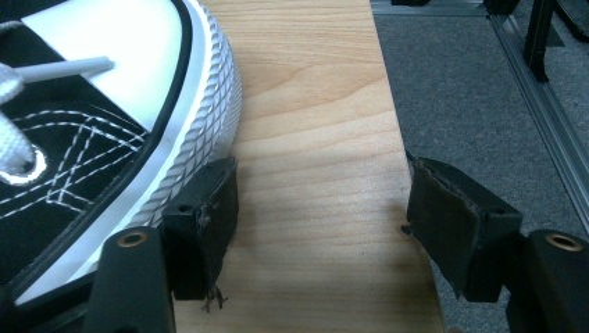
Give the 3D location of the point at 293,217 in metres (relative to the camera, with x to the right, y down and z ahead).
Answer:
(0.000, 0.018, 0.107)

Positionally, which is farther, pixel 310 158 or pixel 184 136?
pixel 310 158

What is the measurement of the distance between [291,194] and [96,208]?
60 mm

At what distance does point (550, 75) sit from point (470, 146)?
420 millimetres

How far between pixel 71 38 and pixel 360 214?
10.8cm

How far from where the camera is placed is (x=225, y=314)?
9.2 centimetres

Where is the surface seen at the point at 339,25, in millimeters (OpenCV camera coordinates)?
(24, -74, 158)

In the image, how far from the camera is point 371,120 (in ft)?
0.418

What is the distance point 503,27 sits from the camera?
1.047 metres

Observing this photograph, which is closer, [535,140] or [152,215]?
[152,215]

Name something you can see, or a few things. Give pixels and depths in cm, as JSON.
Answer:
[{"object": "sneaker", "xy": [104, 118], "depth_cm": 8.4}, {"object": "table", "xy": [313, 83], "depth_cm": 13.8}]

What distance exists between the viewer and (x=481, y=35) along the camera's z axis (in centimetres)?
102.8

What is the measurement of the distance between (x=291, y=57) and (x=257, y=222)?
8.4 centimetres

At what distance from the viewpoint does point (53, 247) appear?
0.237 feet

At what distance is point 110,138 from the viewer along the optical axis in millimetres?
84

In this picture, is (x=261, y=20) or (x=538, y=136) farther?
(x=538, y=136)

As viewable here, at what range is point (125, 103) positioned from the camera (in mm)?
84

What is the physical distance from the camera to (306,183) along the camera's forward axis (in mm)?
114
